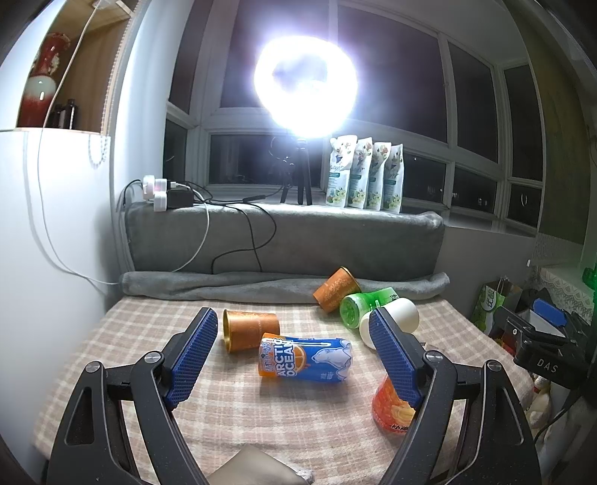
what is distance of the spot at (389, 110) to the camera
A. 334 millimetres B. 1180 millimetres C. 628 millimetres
B.
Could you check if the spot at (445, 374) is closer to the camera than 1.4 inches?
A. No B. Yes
A.
